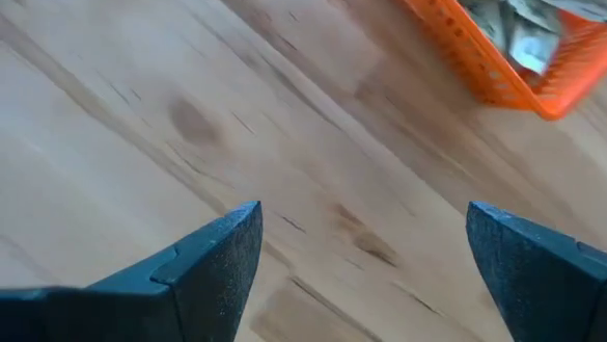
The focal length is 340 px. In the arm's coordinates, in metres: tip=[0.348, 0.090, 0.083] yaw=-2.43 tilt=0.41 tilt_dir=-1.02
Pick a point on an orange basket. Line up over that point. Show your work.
Orange basket: at (596, 44)
Spot straight below the gripper: (343, 195)
Offset right in the image ≈ 0.137 m
Offset up in the image ≈ 0.084 m
Image right, in the arm's axes = (cos(yaw), sin(yaw)) = (cos(-2.43), sin(-2.43)) = (-0.757, -0.653)
Image up, in the arm's axes = (-sin(yaw), cos(yaw)) = (0.653, -0.757)
Move = offset right × image right + offset up × image up = 0.137 × (-0.757, -0.653) + 0.084 × (0.653, -0.757) = (-0.049, -0.153) m
Target = tip + move = (0.348, 0.090) + (-0.049, -0.153) = (0.299, -0.063) m
Length of the move = √((-0.049)² + (-0.153)²) = 0.161 m
Lined up already (within 0.02 m)? 0.161 ≥ 0.02, so no
